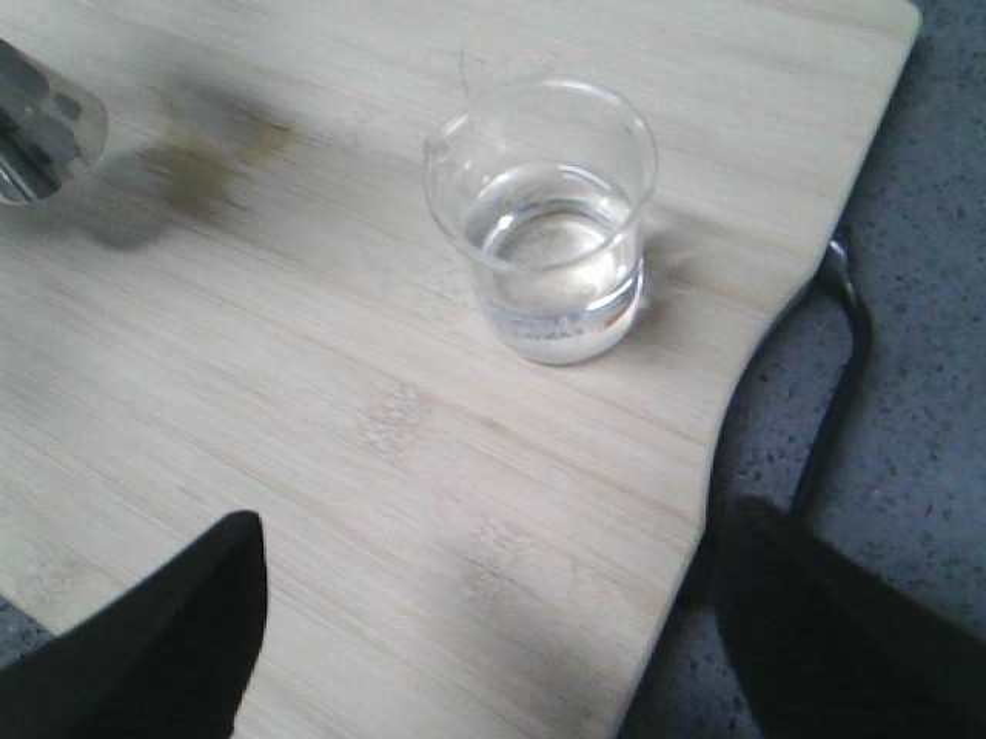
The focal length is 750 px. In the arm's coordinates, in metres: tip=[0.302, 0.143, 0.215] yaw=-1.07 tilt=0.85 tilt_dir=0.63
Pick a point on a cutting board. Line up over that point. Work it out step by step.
Cutting board: at (241, 324)
Going straight down, the gripper lands at: (548, 620)
Gap right in the picture ≈ -0.085 m
Gap up in the picture ≈ 0.086 m
Picture right, in the arm's axes = (cos(yaw), sin(yaw)) = (cos(-1.07), sin(-1.07)) = (0.480, -0.877)
Picture up, in the arm's axes = (-sin(yaw), cos(yaw)) = (0.877, 0.480)
Move = gap right * picture right + gap up * picture up = -0.085 * (0.480, -0.877) + 0.086 * (0.877, 0.480) = (0.035, 0.116) m
Goal = tip + move = (0.302, 0.143) + (0.035, 0.116) = (0.337, 0.259) m
Distance to move = sqrt(0.035^2 + 0.116^2) = 0.121 m
Lined up before the move (within 0.02 m)? 0.121 >= 0.02, so no
